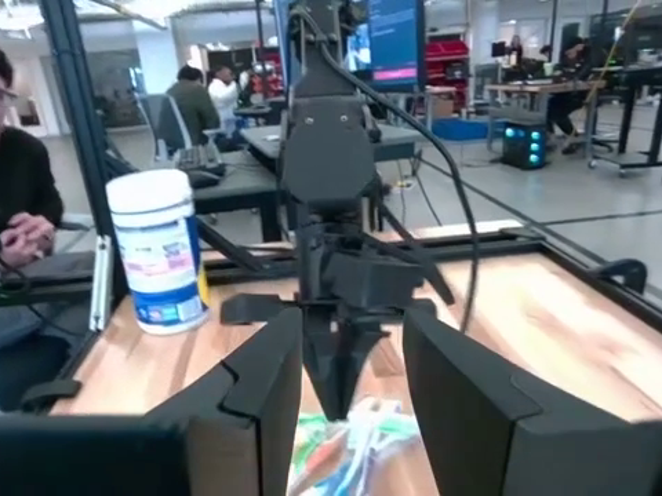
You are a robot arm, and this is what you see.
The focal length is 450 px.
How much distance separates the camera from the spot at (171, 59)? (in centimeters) 441.0 centimeters
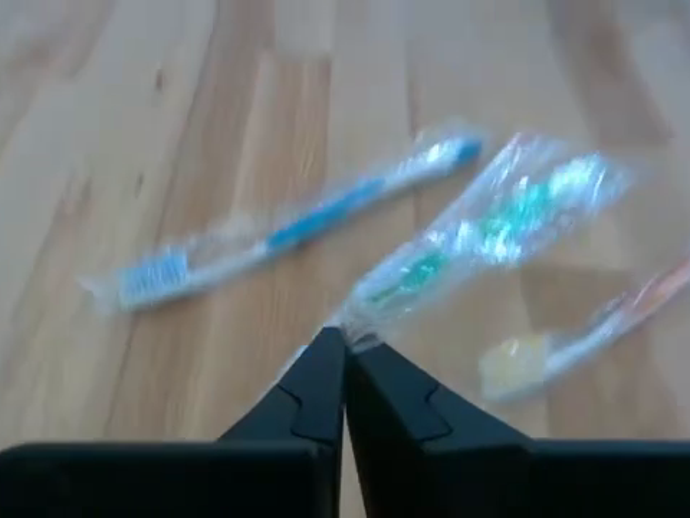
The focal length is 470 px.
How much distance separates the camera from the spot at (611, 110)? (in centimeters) 26.7 centimeters
